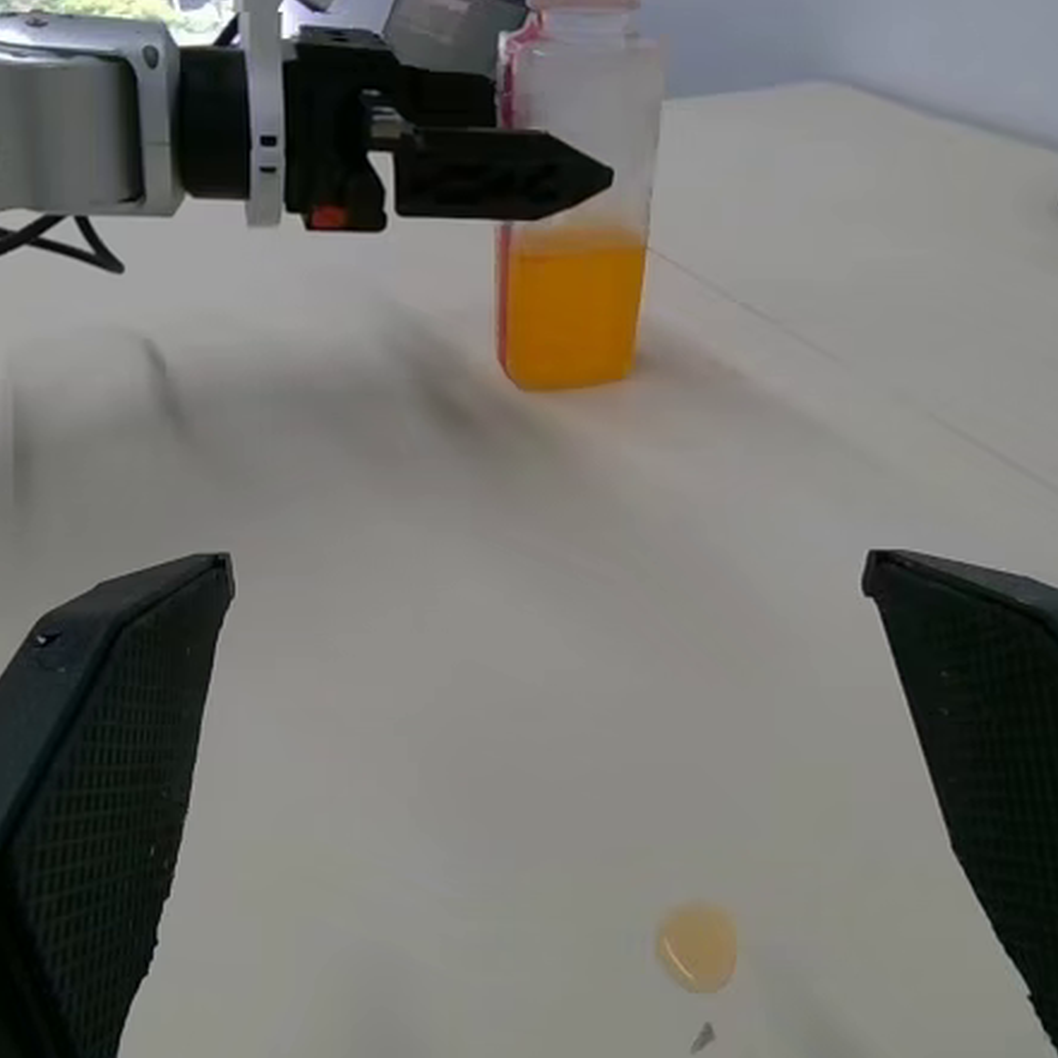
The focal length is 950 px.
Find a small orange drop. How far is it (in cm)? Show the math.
Location: (696, 948)
Edge pixels: (696, 903), (696, 992)
Size in the image = 992 - 903 = 89 px
Actual size ~ 1.8 cm
Depth = focal length * actual size / size in the image = 950 * 1.8 / 89 = 19.2 cm
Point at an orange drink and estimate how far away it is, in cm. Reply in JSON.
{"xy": [576, 315], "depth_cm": 37.8}
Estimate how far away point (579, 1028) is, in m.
0.183
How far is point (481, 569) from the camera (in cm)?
29.6
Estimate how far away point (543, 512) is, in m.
0.322
